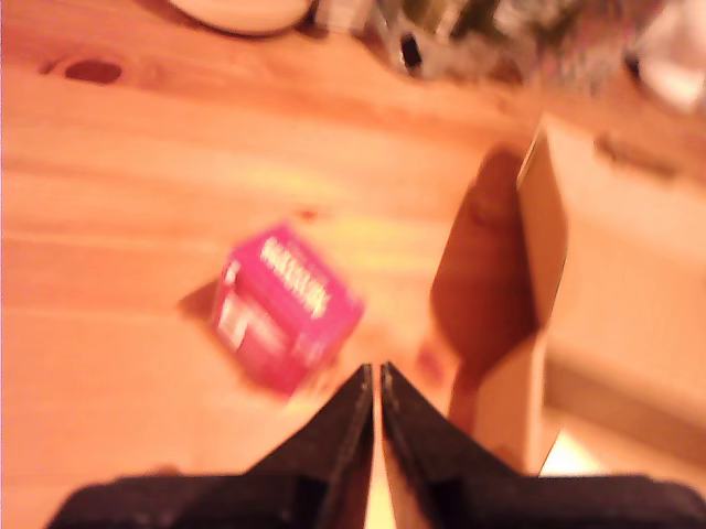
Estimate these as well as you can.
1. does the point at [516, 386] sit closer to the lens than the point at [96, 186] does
Yes
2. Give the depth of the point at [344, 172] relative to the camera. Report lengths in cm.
39.1 centimeters
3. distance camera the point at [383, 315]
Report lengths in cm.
32.8 centimeters
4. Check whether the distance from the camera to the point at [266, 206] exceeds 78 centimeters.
No
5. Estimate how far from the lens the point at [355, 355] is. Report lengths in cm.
30.6 centimeters
